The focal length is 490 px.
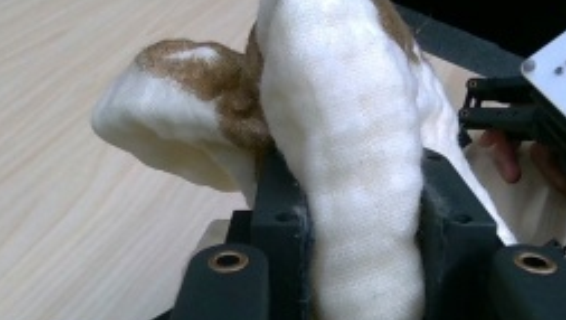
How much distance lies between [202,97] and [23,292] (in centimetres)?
22.7

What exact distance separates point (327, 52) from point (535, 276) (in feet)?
0.151

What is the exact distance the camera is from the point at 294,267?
78 millimetres

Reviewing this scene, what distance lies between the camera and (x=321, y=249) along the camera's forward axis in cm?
8.3

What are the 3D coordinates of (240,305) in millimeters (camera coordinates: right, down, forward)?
(-5, 18, 62)

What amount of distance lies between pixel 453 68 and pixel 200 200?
26.4 centimetres

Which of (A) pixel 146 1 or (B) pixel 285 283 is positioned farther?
(A) pixel 146 1

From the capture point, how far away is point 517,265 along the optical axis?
69 millimetres

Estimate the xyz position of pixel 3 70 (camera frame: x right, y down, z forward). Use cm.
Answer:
(-21.2, -6.8, 37.8)

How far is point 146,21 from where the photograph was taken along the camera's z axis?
17.17 inches

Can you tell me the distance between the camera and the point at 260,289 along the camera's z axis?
65mm

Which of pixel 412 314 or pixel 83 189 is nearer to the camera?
pixel 412 314

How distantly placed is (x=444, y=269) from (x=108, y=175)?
286 millimetres

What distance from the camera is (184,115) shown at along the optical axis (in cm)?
10.1

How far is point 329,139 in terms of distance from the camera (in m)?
0.081

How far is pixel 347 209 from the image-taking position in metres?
0.082

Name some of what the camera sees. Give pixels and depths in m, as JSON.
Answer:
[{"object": "plush toy", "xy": [343, 144], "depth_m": 0.081}]

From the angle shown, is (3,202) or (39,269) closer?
(39,269)
